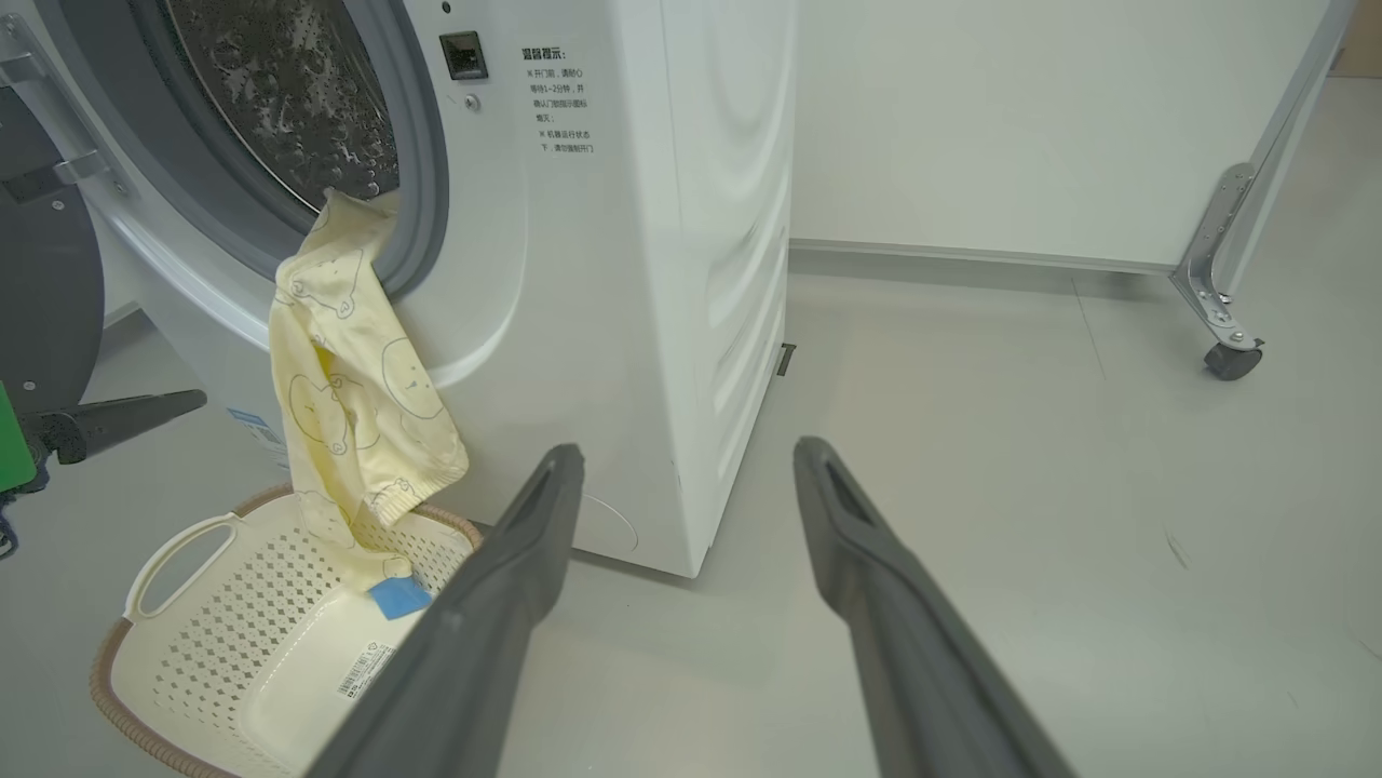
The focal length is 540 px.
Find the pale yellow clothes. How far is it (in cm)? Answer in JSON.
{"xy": [346, 399], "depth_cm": 46.2}
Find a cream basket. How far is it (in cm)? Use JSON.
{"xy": [216, 626], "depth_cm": 47.5}
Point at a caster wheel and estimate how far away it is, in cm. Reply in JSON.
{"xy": [1230, 358], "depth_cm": 68.5}
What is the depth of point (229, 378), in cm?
55.7
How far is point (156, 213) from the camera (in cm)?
44.4
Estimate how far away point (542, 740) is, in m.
0.46
